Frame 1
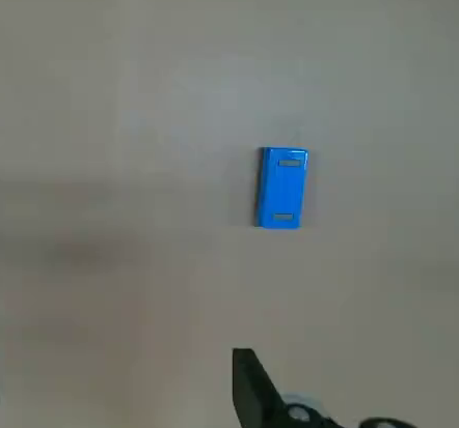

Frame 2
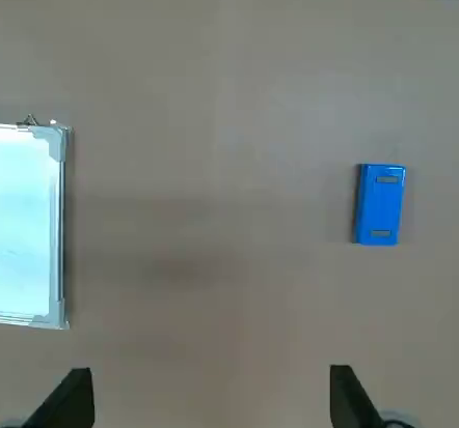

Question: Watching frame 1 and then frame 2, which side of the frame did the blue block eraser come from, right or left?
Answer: Left

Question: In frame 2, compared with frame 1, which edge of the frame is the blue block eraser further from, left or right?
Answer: Left

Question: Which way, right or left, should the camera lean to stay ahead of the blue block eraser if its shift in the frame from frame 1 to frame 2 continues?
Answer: Right

